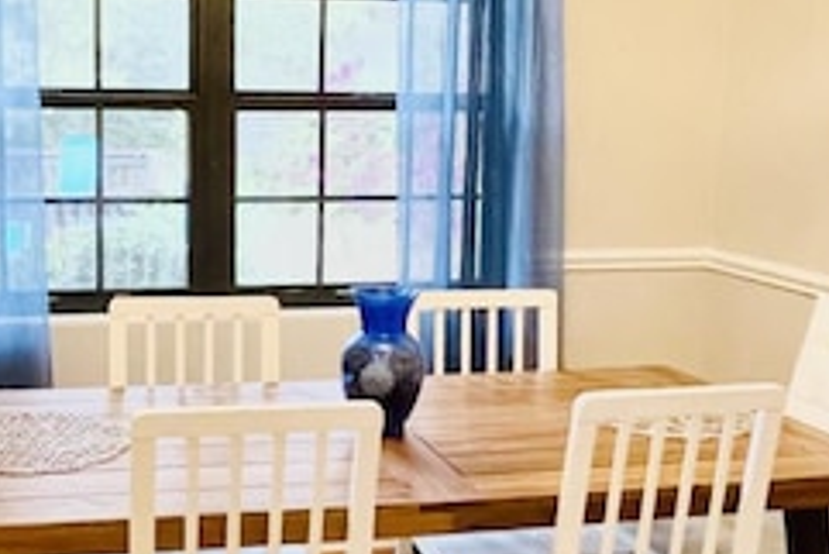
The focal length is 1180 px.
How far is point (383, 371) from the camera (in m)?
2.50
